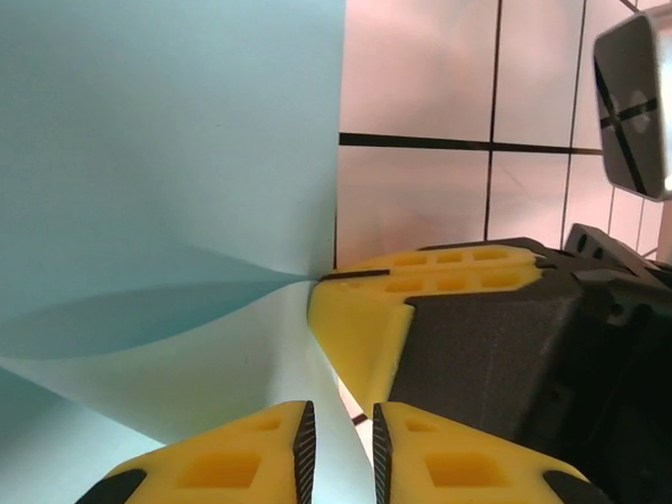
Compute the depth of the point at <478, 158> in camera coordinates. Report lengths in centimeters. Roughly 20 cm from the viewpoint.
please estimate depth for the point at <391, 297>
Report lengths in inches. Roughly 5 in from the viewpoint.
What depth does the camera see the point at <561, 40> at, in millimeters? About 243 mm from the camera.
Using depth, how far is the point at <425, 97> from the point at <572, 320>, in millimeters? About 102 mm apart.
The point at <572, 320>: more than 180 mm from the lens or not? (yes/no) no
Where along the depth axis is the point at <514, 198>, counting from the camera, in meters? Somewhere near 0.23 m.
